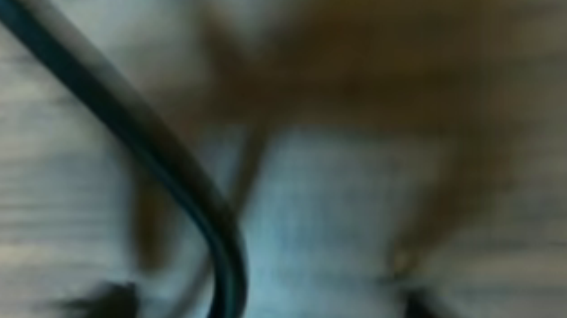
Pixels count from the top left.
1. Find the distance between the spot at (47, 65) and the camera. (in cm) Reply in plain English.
From where the picture was taken, the spot at (47, 65) is about 8.7 cm away.
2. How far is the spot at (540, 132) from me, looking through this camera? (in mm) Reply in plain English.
The z-distance from the camera to the spot at (540, 132) is 89 mm.
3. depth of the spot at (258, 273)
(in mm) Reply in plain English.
Looking through the camera, the spot at (258, 273) is about 106 mm away.
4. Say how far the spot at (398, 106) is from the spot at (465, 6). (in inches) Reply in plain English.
The spot at (398, 106) and the spot at (465, 6) are 0.7 in apart.
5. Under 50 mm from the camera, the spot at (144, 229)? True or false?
false
